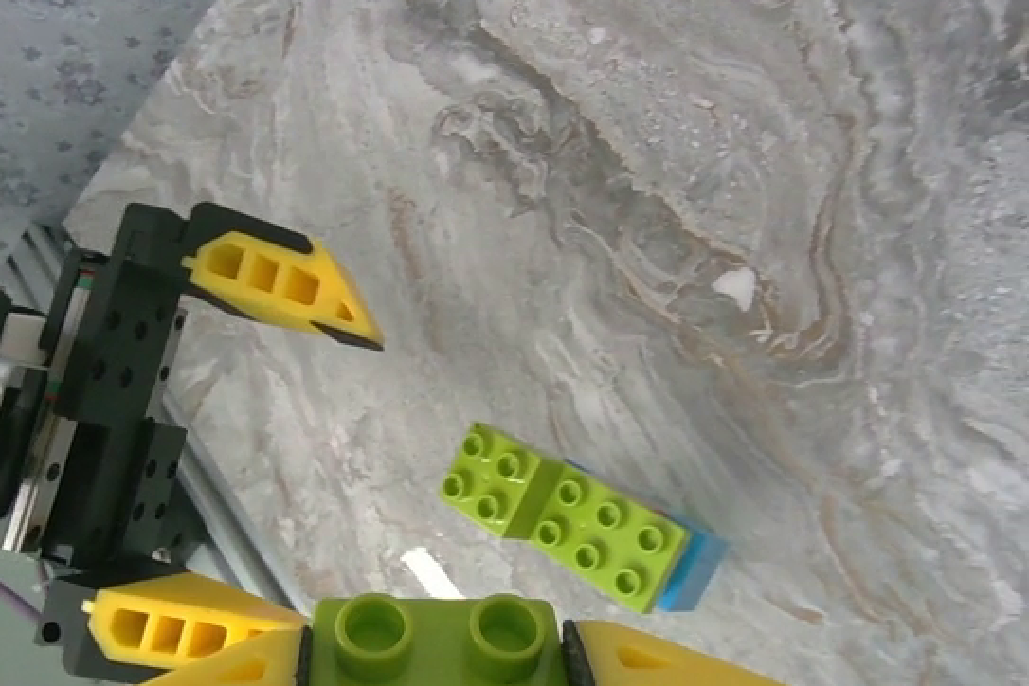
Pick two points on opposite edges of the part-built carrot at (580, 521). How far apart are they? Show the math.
Physical size ~ 3.1 cm
Edge pixels: (561, 563), (600, 482)
Apparent size = sqrt((600 - 561)**2 + (563 - 482)**2) = 90 px
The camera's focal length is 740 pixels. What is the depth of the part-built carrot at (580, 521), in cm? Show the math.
Depth = focal length * physical size / apparent size = 740 * 3.1 / 90 = 25.5 cm
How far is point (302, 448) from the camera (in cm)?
47.2
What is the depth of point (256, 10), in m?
0.603
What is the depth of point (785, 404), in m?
0.332
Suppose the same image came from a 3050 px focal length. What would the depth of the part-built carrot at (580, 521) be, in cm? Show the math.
Depth = focal length * physical size / apparent size = 3050 * 3.1 / 90 = 105.1 cm
